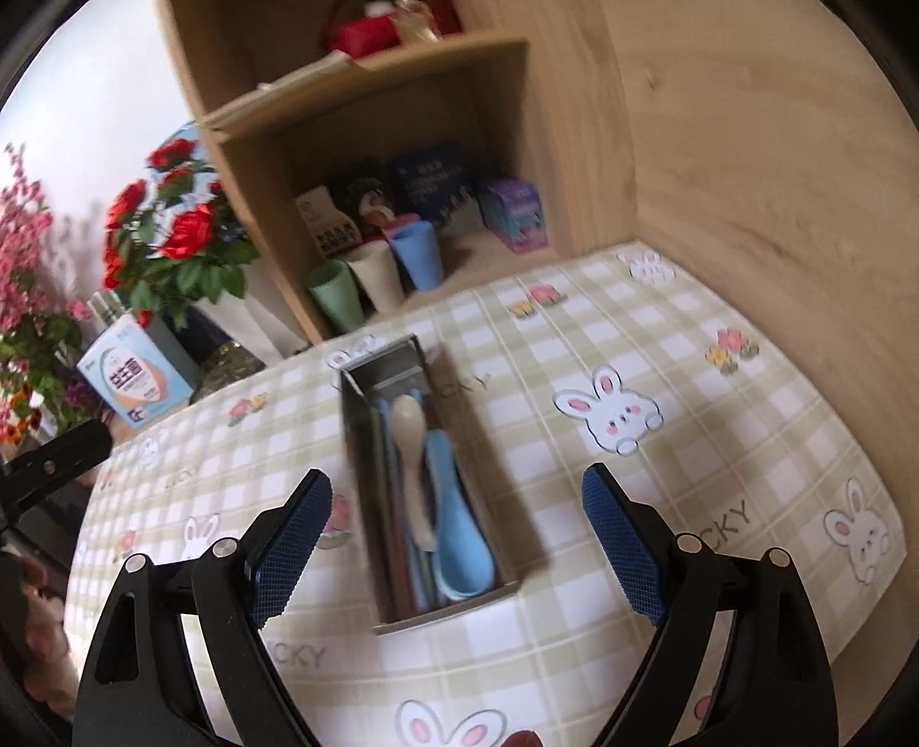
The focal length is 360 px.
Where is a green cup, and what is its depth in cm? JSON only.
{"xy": [336, 299], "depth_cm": 50.8}
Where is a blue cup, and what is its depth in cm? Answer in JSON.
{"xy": [417, 253], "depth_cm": 53.4}
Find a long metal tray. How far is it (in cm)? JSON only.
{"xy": [454, 612], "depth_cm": 18.3}
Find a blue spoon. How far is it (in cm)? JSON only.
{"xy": [460, 529], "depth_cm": 23.7}
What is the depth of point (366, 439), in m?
0.341
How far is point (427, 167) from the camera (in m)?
0.620
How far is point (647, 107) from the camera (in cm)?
31.3
